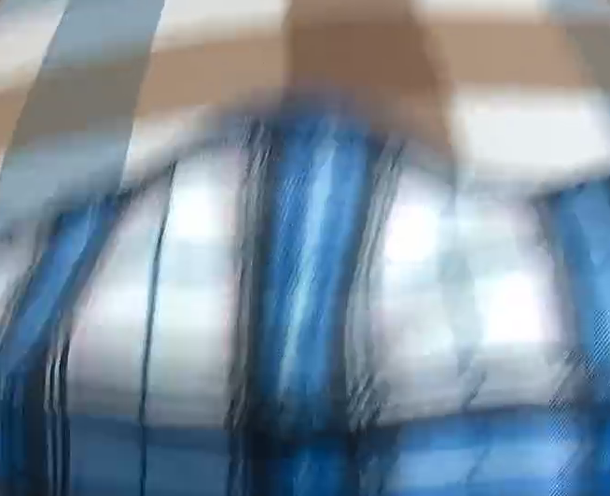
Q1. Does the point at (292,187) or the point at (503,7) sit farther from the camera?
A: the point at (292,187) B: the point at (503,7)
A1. B: the point at (503,7)

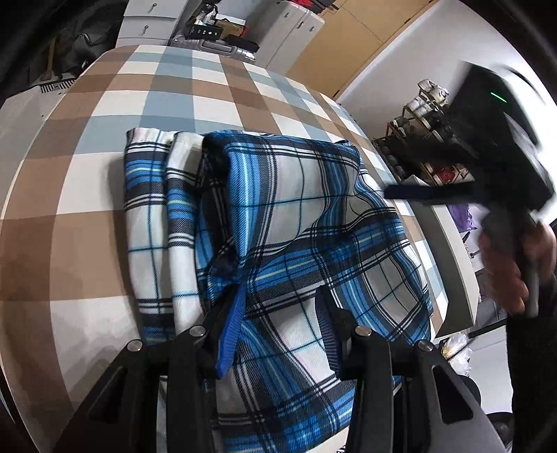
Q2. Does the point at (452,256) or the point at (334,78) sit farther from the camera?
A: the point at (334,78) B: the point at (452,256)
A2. A: the point at (334,78)

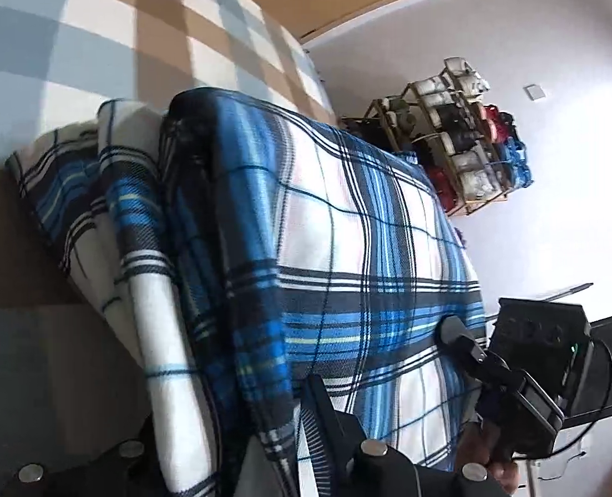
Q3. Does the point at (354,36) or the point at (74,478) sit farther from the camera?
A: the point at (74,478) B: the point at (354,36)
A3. B: the point at (354,36)

